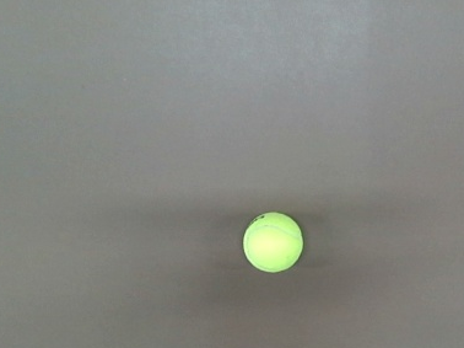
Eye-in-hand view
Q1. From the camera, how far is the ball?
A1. 505mm

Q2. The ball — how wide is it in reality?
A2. 64mm

